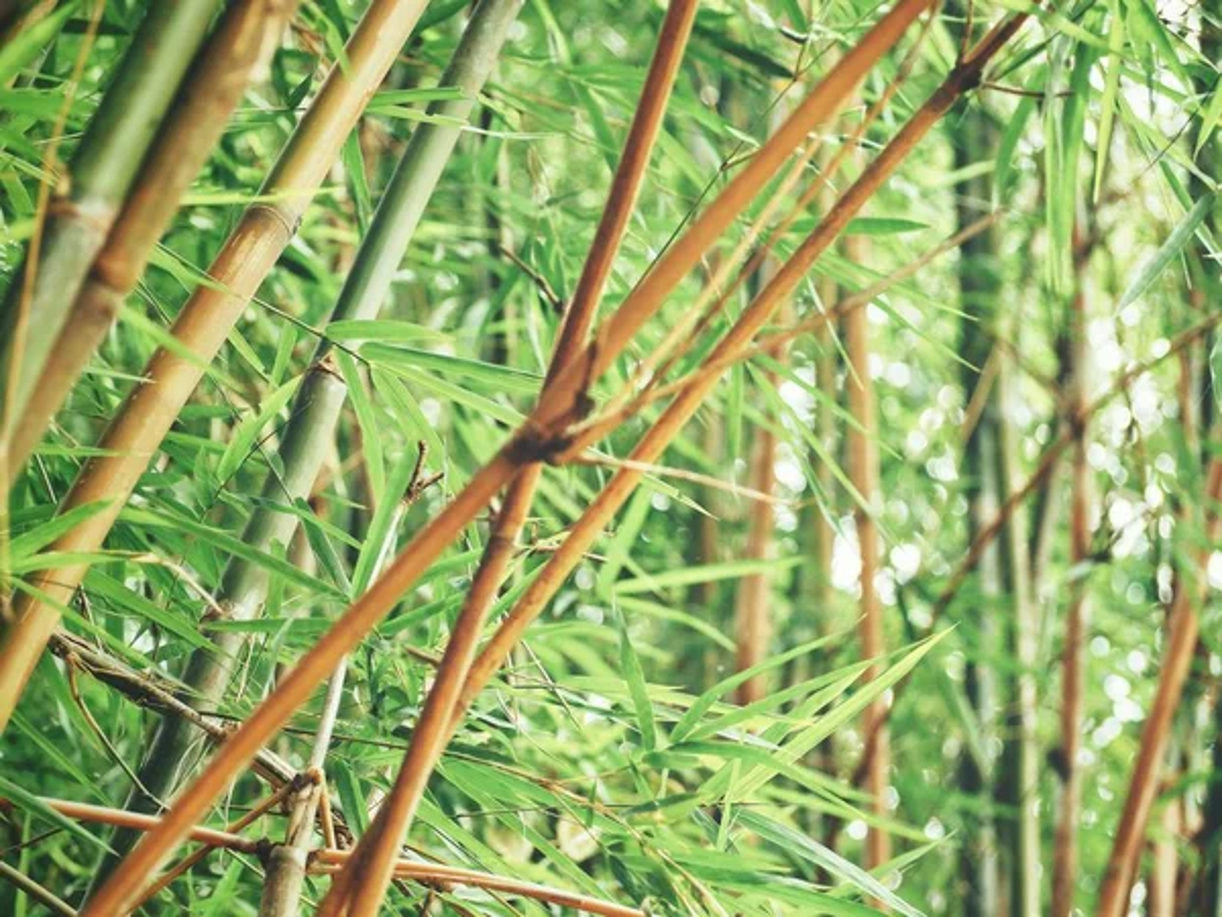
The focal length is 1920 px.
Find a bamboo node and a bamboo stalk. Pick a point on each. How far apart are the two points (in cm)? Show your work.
Bamboo node: pixel (536, 445), depth ≈ 107.8 cm
Bamboo stalk: pixel (420, 555), depth ≈ 106.1 cm
Offset in the image plane ≈ 8.8 cm
Depth offset = 107.8 - 106.1 = 1.7 cm
Total distance = √(offset in the image plane² + depth offset²) = √(8.8² + 1.7²) = 9.0 cm
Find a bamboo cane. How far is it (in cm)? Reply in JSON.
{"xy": [726, 351], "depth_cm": 122.4}
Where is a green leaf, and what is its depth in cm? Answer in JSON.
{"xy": [1168, 251], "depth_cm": 149.9}
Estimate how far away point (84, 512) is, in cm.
128.1
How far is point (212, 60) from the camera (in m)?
1.036
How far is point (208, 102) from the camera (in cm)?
102.1
